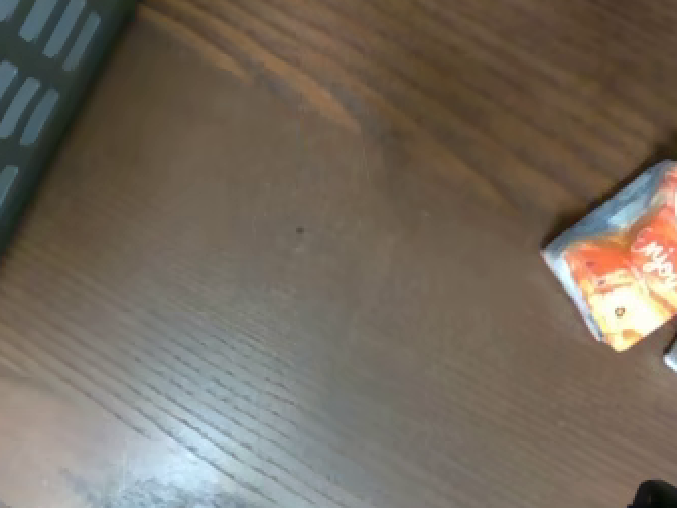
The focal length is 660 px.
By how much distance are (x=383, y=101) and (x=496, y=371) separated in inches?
5.48

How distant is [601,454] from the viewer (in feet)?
1.025

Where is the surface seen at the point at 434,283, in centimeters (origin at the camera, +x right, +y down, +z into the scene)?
(4.5, 1.4, 31.5)

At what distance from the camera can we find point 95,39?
0.925 ft

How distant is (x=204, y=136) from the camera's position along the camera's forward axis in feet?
1.040

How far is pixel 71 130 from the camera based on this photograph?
0.317 meters

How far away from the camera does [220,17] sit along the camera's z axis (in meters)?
0.319

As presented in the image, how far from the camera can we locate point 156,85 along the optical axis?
31.8 centimetres

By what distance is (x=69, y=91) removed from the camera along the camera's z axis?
0.284 meters

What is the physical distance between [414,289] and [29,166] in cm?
18.4

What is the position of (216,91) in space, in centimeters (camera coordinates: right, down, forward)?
(-5.9, -7.8, 31.8)

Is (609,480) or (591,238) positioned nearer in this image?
(591,238)

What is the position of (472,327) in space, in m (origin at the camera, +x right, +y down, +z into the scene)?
(0.063, 0.035, 0.314)

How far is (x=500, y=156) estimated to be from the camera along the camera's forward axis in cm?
31.7

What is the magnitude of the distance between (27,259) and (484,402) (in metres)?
0.234

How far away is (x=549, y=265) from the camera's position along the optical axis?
12.39 inches

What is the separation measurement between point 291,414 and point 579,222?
16.4 cm

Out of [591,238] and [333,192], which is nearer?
[591,238]

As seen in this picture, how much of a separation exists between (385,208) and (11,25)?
17.4 centimetres

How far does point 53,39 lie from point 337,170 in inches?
5.32
